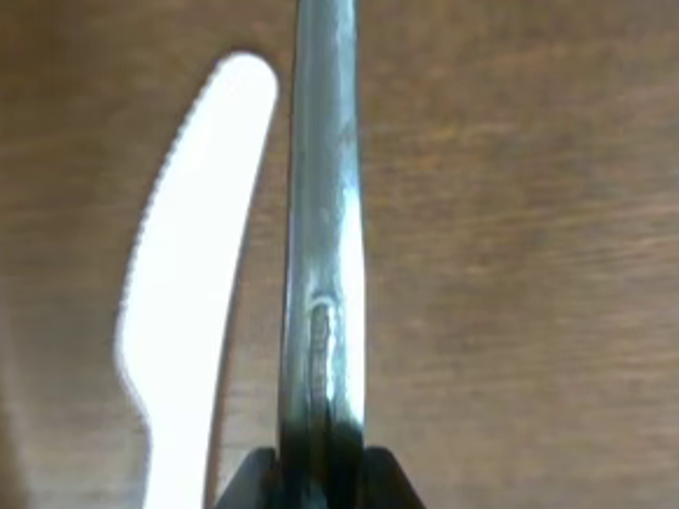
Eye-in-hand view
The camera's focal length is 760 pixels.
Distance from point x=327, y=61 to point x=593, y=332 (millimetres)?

Looks like 70 millimetres.

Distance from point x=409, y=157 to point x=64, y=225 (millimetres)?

Looks like 74 millimetres.

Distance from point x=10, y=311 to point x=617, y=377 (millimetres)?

Looks like 129 millimetres.

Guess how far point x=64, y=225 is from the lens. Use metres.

0.159 metres.

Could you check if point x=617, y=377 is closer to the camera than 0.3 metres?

yes

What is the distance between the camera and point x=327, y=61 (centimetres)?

Estimated at 13.5 centimetres.

